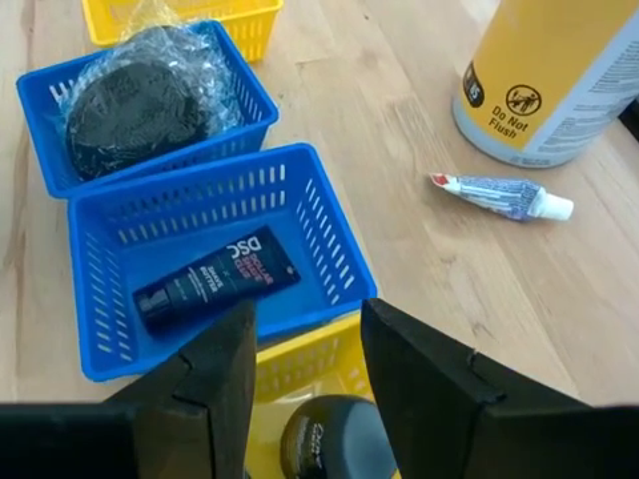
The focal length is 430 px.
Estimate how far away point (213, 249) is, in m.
0.296
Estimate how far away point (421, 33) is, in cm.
41.4
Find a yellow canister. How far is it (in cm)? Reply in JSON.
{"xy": [570, 57], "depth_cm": 25.6}
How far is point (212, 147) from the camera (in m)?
0.279
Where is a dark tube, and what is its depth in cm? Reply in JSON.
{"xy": [246, 270], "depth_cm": 27.6}
